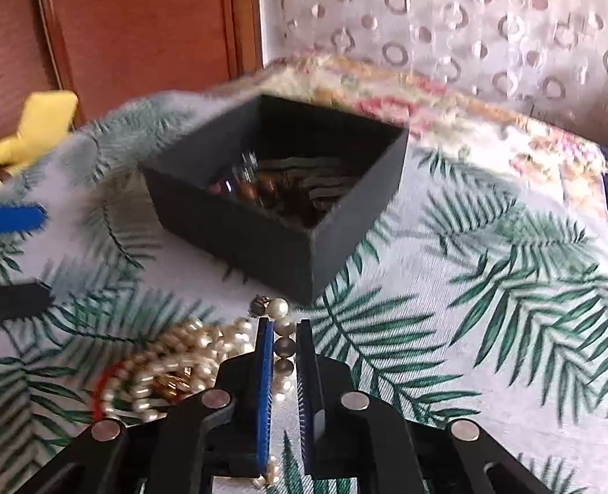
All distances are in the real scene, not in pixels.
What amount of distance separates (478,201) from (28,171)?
48.0 centimetres

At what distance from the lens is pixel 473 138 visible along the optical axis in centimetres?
95.7

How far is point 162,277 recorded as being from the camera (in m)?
0.21

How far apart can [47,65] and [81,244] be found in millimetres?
813

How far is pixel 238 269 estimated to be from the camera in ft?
0.70

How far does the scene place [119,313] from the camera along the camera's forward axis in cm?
19.1

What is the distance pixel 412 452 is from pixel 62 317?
217 mm

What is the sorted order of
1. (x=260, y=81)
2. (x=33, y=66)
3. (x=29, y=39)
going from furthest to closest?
(x=260, y=81)
(x=33, y=66)
(x=29, y=39)

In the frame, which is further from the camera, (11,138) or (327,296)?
(11,138)

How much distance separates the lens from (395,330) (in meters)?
0.18

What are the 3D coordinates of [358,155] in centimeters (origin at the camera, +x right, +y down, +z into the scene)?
(4.1, -6.8, 25.7)

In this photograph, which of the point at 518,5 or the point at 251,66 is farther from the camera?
the point at 251,66

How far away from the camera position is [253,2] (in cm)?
186.1

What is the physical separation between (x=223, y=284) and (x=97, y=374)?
0.304 feet

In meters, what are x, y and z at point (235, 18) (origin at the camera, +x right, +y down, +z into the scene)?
(-0.261, -0.910, 1.175)

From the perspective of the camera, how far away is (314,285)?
181 mm

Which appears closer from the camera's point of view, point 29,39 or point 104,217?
point 104,217

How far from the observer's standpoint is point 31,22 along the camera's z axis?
21.70 inches

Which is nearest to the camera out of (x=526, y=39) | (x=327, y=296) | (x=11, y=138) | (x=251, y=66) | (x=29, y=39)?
(x=327, y=296)

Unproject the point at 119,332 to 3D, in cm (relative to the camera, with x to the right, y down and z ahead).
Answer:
(-10.7, 5.1, 18.2)

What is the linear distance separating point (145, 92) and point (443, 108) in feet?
3.28

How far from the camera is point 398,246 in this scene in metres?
0.23

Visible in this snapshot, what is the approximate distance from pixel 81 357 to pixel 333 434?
0.544 feet
